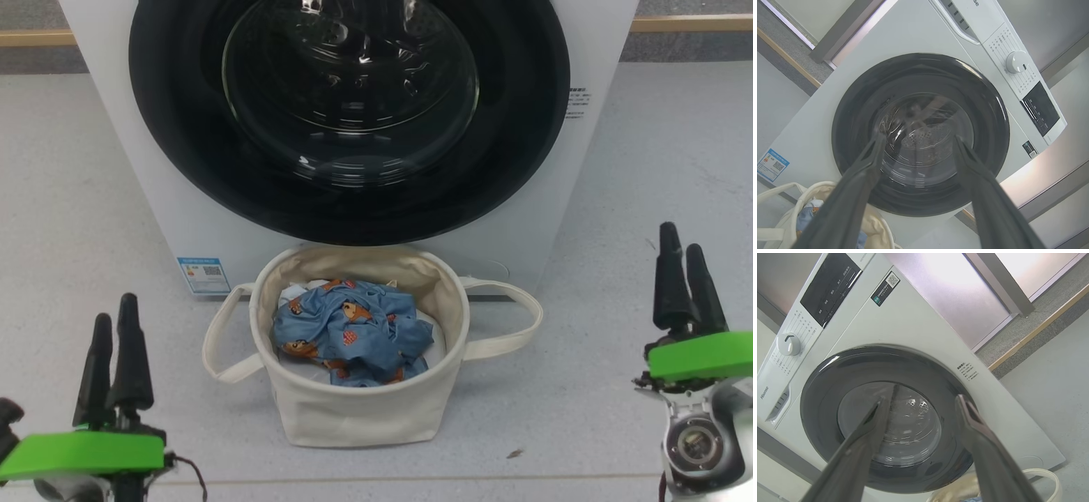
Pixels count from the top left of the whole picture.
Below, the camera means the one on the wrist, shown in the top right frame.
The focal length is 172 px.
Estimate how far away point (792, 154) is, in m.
0.481
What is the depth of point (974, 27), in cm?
39.6
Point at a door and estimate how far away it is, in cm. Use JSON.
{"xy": [854, 113], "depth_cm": 42.8}
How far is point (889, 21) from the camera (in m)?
0.377
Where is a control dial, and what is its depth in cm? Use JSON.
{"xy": [1016, 62], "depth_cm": 42.4}
